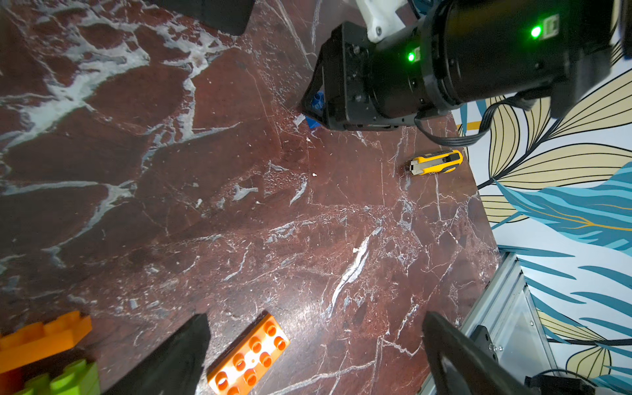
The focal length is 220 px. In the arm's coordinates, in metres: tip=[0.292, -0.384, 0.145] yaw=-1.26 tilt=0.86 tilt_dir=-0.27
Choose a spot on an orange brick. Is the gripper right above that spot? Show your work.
Orange brick: pixel (247, 355)
Going straight down, the gripper lands at: (239, 284)
Gap right in the image ≈ 0.008 m
Gap up in the image ≈ -0.053 m
Image right, in the arm's axes = (cos(yaw), sin(yaw)) = (cos(-1.26), sin(-1.26)) = (0.306, -0.952)
Image up, in the arm's axes = (-sin(yaw), cos(yaw)) = (0.952, 0.306)
Move = gap right × image right + gap up × image up = 0.008 × (0.306, -0.952) + (-0.053) × (0.952, 0.306) = (-0.048, -0.024) m
Target = tip + move = (0.292, -0.384) + (-0.048, -0.024) = (0.244, -0.408) m
Length of the move = √((-0.048)² + (-0.024)²) = 0.054 m
Lined up (within 0.02 m)? 0.054 ≥ 0.02, so no
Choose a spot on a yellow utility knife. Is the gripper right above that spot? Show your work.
Yellow utility knife: pixel (436, 161)
Going straight down, the gripper lands at: (239, 284)
Gap right in the image ≈ 0.310 m
Gap up in the image ≈ 0.165 m
Image right, in the arm's axes = (cos(yaw), sin(yaw)) = (cos(-1.26), sin(-1.26)) = (0.306, -0.952)
Image up, in the arm's axes = (-sin(yaw), cos(yaw)) = (0.952, 0.306)
Move = gap right × image right + gap up × image up = 0.310 × (0.306, -0.952) + 0.165 × (0.952, 0.306) = (0.252, -0.245) m
Target = tip + move = (0.292, -0.384) + (0.252, -0.245) = (0.544, -0.629) m
Length of the move = √(0.252² + (-0.245)²) = 0.351 m
Lined up (within 0.02 m)? 0.351 ≥ 0.02, so no
